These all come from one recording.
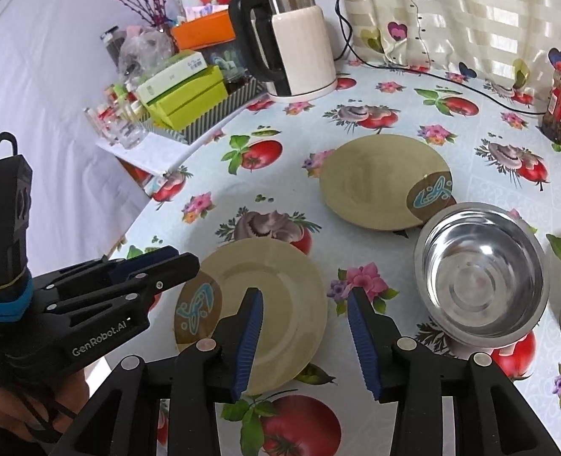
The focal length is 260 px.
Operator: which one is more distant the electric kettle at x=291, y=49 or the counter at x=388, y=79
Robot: the counter
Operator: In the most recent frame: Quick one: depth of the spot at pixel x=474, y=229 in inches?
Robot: 7.3 in
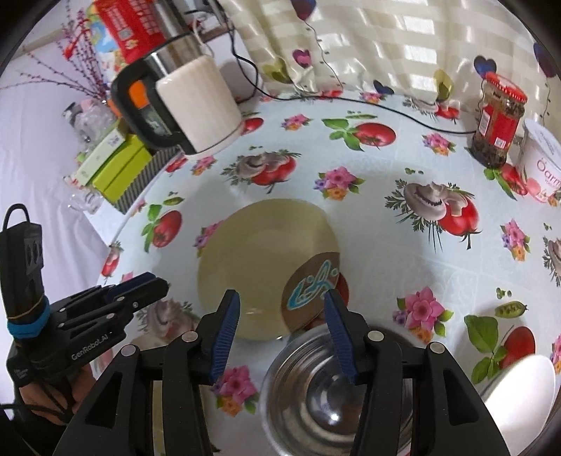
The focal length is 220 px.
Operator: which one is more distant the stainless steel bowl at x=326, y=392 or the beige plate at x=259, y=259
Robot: the beige plate
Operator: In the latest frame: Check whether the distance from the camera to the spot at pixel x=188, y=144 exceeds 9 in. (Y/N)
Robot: Y
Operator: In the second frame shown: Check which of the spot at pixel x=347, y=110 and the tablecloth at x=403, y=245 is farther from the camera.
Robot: the spot at pixel x=347, y=110
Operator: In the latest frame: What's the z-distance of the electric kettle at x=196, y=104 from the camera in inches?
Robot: 11.3 in
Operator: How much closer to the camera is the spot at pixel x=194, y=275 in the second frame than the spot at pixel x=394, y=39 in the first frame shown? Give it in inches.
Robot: 7.4 in
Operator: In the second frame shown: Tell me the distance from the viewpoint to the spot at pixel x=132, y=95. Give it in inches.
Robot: 13.1 in
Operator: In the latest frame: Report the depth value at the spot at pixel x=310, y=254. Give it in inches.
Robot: 7.9 in
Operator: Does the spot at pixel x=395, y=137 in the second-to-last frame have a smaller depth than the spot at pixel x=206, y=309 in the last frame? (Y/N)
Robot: N
